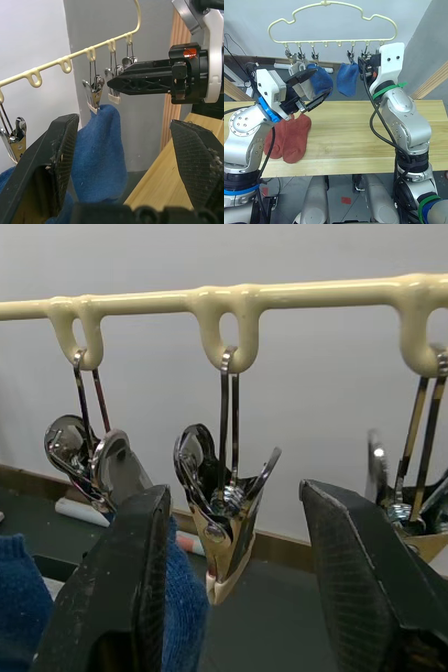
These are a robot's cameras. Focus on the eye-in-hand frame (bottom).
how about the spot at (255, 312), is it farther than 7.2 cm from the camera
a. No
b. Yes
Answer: b. Yes
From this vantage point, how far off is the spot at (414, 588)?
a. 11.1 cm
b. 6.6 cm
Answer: b. 6.6 cm
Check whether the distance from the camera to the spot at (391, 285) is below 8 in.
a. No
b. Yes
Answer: b. Yes
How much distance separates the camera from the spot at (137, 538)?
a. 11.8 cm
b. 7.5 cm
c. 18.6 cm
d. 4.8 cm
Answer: b. 7.5 cm
